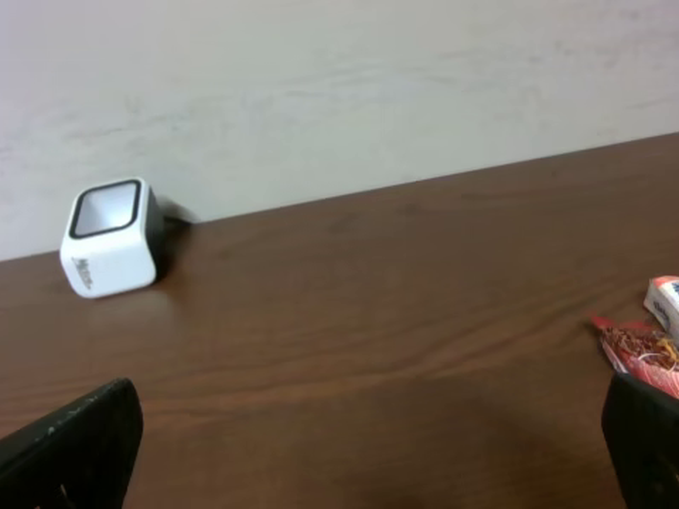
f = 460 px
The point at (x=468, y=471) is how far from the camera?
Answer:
Its depth is about 25.4 cm.
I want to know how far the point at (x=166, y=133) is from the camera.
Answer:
I'd say 56.4 cm.
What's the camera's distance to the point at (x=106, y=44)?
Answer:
Roughly 51.2 cm.
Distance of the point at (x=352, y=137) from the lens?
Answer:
It's roughly 57.8 cm from the lens.
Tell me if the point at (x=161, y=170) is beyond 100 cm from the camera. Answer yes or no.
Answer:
No
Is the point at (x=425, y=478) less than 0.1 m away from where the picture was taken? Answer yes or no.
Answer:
No
